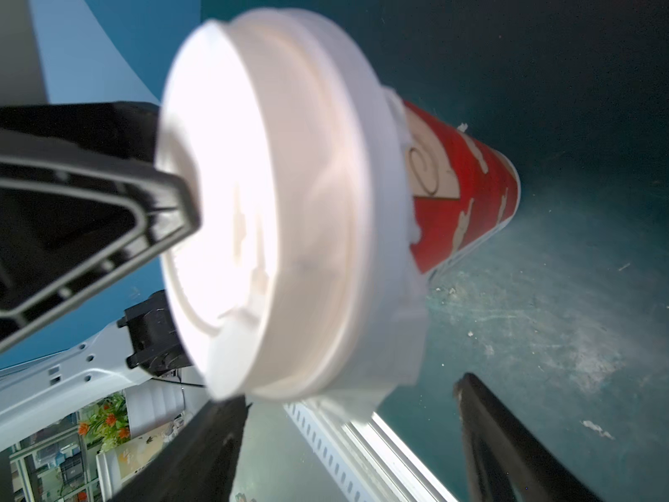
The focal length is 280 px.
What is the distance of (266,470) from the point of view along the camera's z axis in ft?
1.594

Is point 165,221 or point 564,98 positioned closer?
point 165,221

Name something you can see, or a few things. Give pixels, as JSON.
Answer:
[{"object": "thin crinkled white fringe", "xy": [412, 229]}]

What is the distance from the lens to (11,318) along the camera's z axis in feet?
0.297

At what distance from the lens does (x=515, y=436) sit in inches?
2.70

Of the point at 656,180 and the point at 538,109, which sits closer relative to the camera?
the point at 656,180

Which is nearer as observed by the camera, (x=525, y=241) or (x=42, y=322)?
(x=42, y=322)

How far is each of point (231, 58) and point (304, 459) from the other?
0.456 m

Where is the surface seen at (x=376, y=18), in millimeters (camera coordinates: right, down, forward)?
(36, -187, 234)

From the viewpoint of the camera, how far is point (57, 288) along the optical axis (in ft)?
0.296

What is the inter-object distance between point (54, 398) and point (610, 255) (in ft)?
1.608

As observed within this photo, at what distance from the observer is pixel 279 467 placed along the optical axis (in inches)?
17.67

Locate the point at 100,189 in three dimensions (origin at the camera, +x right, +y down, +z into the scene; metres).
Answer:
(-0.064, -0.016, 0.079)

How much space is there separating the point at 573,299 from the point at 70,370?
459 millimetres

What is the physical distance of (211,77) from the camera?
61mm

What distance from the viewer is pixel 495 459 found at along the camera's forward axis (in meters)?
0.080

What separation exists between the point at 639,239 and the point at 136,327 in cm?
43.8

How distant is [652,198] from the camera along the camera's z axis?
0.136m
